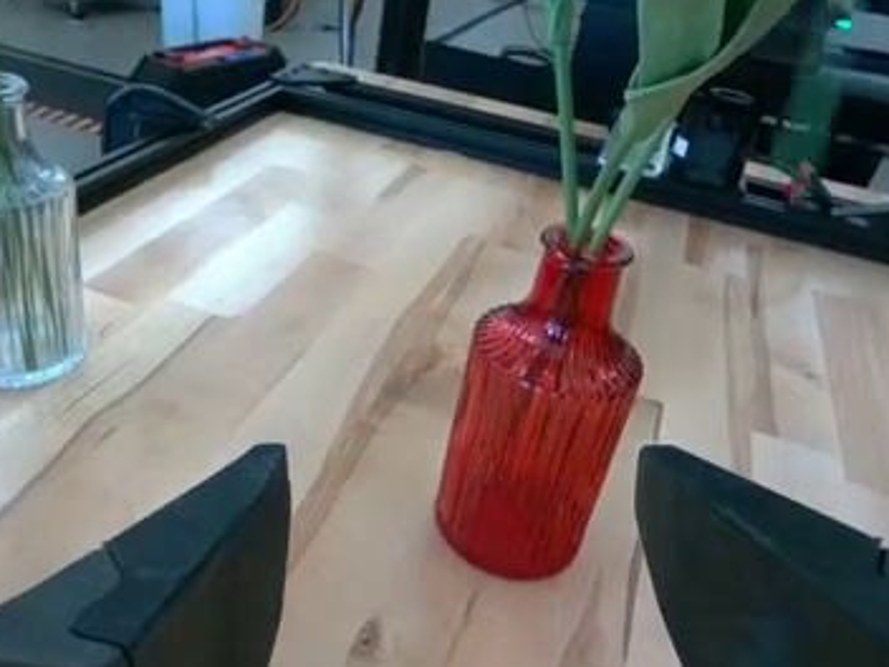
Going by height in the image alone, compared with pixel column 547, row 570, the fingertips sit higher.
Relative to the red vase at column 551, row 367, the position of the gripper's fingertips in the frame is lower.
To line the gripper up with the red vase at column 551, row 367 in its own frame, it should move 4.0 centimeters right and 4.4 centimeters down.
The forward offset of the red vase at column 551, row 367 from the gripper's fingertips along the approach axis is 14.7 centimeters.
